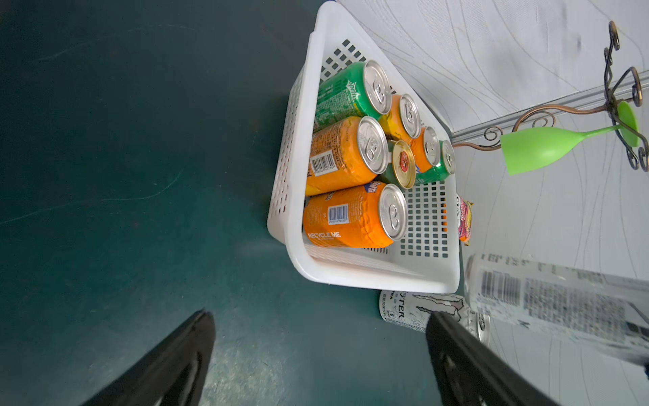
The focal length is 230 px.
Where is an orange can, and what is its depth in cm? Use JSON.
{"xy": [355, 217], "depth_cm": 22.3}
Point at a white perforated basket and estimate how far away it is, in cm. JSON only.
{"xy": [417, 265], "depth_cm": 39.5}
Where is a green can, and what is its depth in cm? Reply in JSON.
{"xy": [355, 93], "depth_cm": 22.7}
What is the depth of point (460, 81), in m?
0.605
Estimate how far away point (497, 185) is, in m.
0.722
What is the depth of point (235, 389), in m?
0.218
